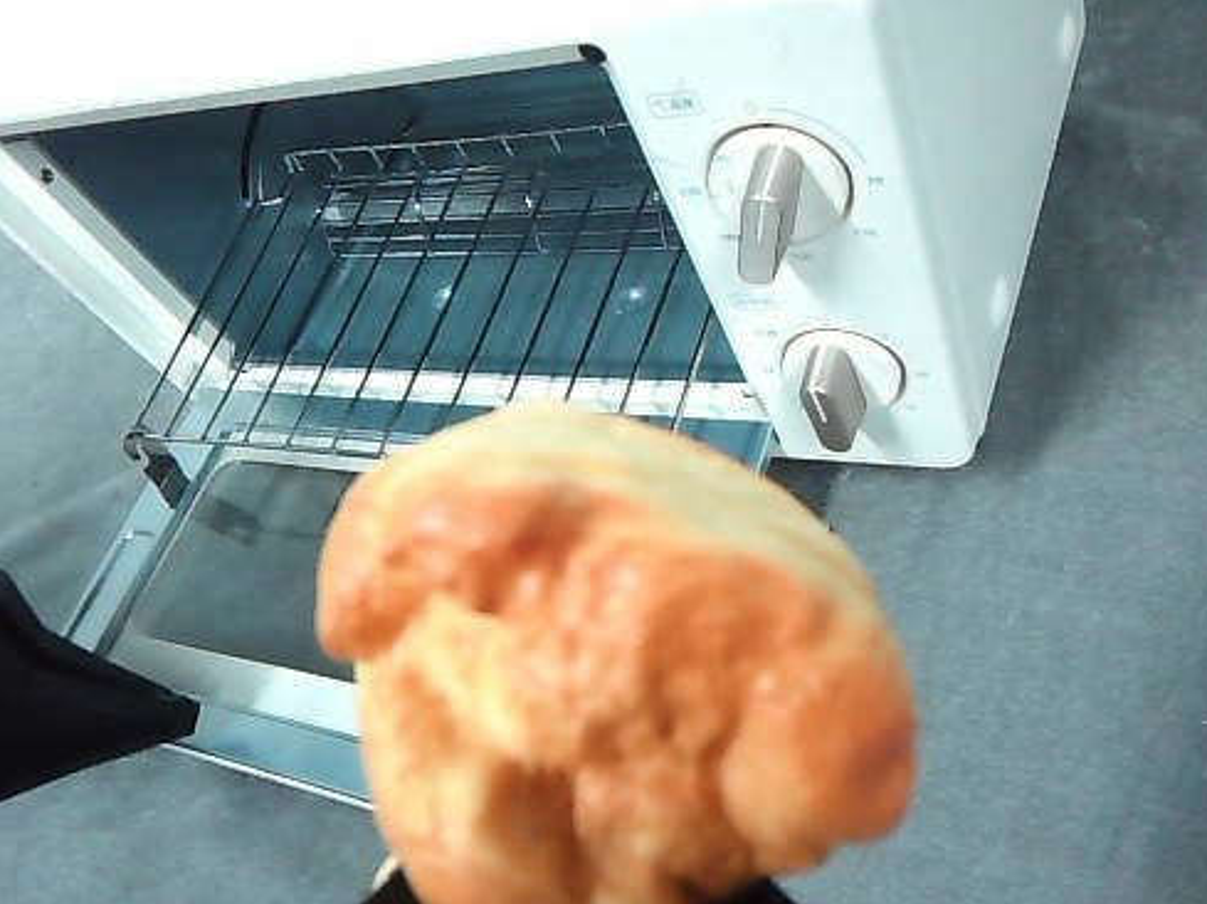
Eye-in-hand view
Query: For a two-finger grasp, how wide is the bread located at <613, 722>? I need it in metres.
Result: 0.045 m
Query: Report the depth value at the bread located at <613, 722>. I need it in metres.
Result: 0.078 m
